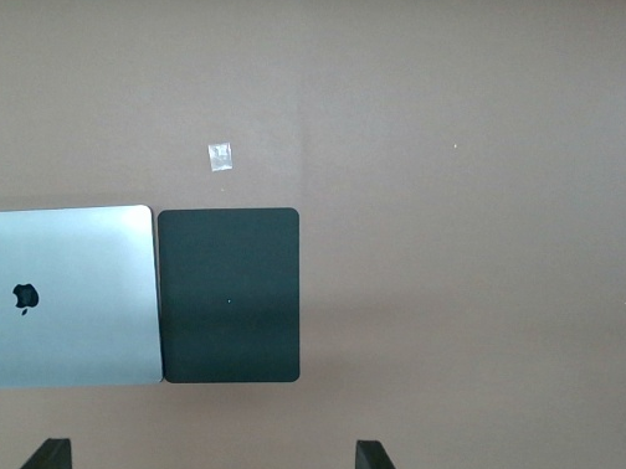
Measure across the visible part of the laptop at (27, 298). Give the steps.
Real span: about 21.0 cm
Edges: (24, 212), (32, 386)
Apparent span = sqrt((32 - 24)^2 + (386 - 212)^2) = 174 px
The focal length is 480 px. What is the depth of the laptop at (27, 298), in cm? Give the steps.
Distance from the camera = focal length * real span / apparent span = 480 * 21.0 / 174 = 57.9 cm
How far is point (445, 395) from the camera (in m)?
0.577
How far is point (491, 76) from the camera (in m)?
0.528
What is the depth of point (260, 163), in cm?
54.6
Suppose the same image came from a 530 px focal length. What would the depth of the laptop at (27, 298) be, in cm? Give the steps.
Distance from the camera = focal length * real span / apparent span = 530 * 21.0 / 174 = 64.0 cm
